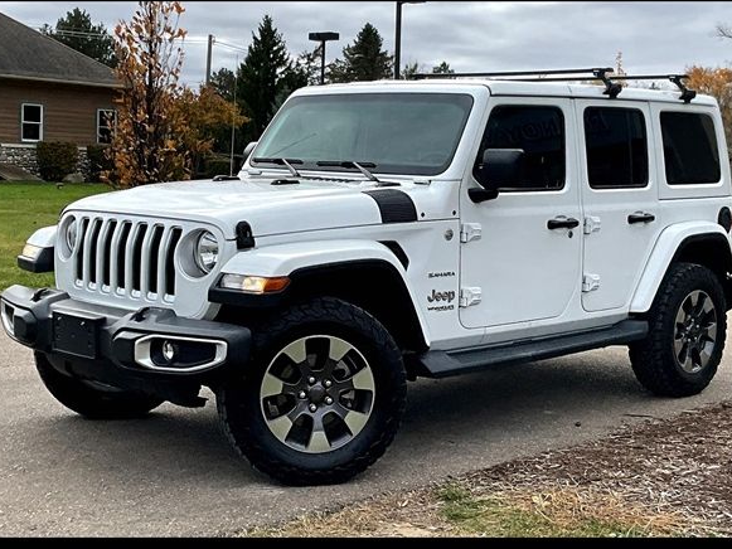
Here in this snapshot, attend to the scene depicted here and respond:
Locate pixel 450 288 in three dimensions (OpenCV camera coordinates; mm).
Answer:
(460, 79, 5573)

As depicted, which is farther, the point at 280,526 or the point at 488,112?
the point at 488,112

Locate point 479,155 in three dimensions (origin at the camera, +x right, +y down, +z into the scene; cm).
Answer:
(64, -67, 575)

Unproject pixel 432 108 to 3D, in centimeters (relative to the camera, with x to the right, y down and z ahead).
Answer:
(39, -97, 596)

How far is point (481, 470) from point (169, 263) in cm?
193

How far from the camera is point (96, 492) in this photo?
4.90 m

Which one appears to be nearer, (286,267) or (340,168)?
(286,267)

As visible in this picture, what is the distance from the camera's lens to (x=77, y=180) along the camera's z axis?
34.0 metres

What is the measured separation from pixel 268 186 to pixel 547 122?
180 cm

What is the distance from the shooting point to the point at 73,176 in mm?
34058

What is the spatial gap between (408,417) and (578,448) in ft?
3.87

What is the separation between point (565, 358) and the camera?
28.4 ft

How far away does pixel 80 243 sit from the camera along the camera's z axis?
5.40 m

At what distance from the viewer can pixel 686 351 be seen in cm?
714

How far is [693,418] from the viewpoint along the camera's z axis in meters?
6.54

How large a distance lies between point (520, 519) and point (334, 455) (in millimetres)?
989

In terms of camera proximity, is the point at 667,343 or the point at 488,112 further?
the point at 667,343

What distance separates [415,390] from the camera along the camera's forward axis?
7.26 meters

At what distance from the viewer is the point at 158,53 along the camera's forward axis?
1248 cm

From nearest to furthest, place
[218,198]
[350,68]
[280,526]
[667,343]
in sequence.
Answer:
[280,526] < [218,198] < [667,343] < [350,68]

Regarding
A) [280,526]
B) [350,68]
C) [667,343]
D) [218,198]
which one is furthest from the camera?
[350,68]

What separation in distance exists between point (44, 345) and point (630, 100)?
4.10m

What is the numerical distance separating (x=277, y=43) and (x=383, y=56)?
15241mm
